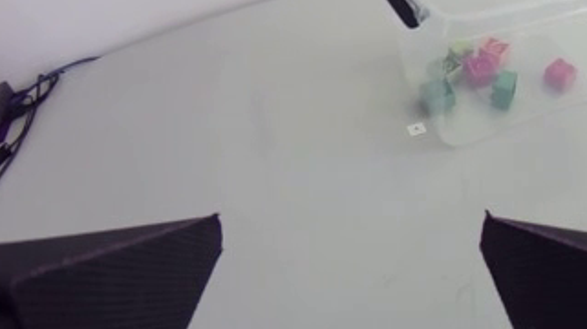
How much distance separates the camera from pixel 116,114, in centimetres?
58.8 cm
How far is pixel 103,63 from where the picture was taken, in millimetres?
695 mm
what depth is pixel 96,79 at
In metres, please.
0.664 m
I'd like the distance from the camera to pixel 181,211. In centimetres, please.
44.8 cm
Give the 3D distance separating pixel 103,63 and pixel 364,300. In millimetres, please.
620 mm
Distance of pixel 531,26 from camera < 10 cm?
No
